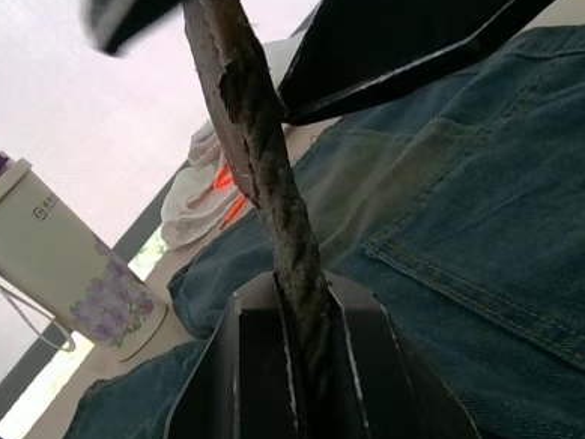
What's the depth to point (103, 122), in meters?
0.84
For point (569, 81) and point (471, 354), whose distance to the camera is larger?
point (569, 81)
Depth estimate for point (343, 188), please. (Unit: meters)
0.41
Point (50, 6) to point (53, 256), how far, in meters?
0.53
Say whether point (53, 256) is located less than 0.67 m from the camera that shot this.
yep
